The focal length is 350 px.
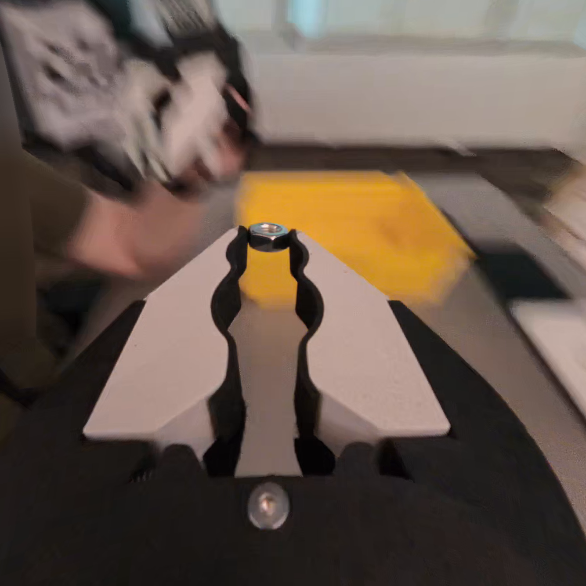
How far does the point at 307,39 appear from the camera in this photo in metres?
2.482

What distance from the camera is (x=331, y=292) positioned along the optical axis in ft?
0.316

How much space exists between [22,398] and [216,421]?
1.559 feet

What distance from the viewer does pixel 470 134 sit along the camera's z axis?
9.726 feet

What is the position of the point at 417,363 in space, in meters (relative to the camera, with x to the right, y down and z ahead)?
(0.026, 0.014, 0.079)

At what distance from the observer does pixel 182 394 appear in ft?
0.232

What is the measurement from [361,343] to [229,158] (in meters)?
0.250

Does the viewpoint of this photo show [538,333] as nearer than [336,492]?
No

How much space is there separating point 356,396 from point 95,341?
5.9cm

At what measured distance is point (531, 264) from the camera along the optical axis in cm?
62.1

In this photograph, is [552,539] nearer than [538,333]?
Yes

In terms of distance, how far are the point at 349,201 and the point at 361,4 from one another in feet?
8.503

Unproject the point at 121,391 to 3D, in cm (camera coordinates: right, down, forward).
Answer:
(-3.4, 1.9, 7.0)

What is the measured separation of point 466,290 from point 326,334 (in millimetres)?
544

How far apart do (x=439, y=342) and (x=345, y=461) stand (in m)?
0.037

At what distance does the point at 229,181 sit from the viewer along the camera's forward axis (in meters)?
0.784

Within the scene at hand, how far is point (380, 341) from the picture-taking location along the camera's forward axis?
8.4 centimetres

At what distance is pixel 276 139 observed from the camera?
9.489 feet

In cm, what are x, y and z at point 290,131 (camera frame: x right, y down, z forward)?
(-2.9, -137.1, 284.9)

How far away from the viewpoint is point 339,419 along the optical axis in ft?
0.232
